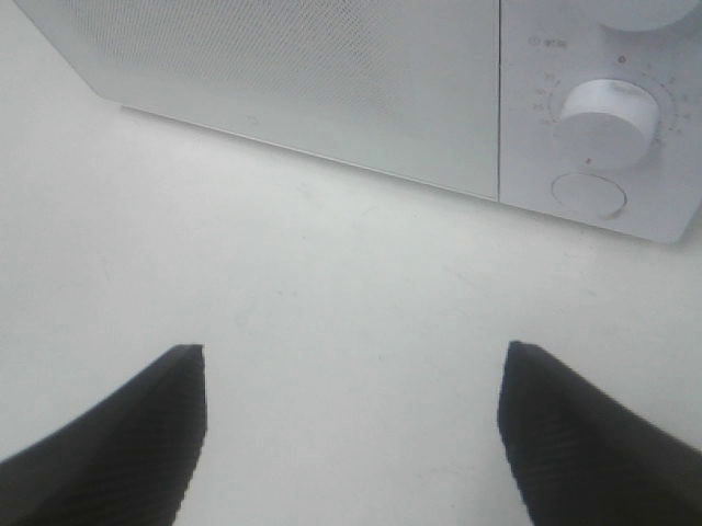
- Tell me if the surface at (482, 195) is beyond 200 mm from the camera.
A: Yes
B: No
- A
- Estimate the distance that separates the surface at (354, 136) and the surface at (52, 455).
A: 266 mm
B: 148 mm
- A
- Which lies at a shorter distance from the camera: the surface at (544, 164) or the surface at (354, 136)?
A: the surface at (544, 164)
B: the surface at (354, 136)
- A
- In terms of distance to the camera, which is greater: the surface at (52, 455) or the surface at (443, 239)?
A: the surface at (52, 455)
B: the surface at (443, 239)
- B
